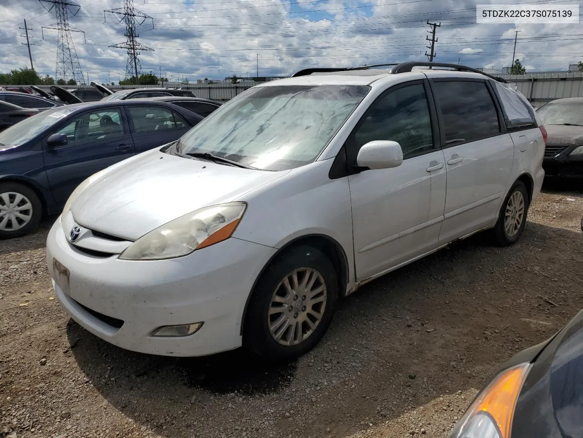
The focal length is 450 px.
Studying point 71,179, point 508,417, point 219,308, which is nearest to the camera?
point 508,417

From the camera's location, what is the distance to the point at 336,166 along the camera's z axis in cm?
284

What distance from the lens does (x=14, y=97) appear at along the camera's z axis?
11078 millimetres

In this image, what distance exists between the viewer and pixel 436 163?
3.44 meters

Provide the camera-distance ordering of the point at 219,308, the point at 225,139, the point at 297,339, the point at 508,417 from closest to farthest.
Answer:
the point at 508,417
the point at 219,308
the point at 297,339
the point at 225,139

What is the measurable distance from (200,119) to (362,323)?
465 centimetres

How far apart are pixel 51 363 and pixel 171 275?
1.20 metres

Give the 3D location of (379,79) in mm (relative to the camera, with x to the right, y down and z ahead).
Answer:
(652, -1030, 3312)

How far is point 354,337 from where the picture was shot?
3094 millimetres

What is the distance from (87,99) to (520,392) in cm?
2627

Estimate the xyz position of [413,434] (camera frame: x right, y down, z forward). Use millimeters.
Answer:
(618, 1085, 2262)

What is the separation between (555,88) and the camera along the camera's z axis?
22.8 meters

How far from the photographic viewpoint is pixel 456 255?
4.53 m

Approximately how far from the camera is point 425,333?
316 cm

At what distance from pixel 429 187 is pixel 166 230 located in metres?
2.01

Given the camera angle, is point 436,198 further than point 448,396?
Yes

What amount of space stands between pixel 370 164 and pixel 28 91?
2574 centimetres

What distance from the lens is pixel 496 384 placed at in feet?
4.92

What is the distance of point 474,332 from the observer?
319cm

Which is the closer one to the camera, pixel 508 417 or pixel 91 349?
pixel 508 417

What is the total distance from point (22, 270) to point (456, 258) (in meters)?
4.17

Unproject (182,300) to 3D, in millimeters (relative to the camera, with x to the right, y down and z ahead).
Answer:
(-549, 411, 2264)

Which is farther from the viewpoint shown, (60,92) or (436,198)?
(60,92)
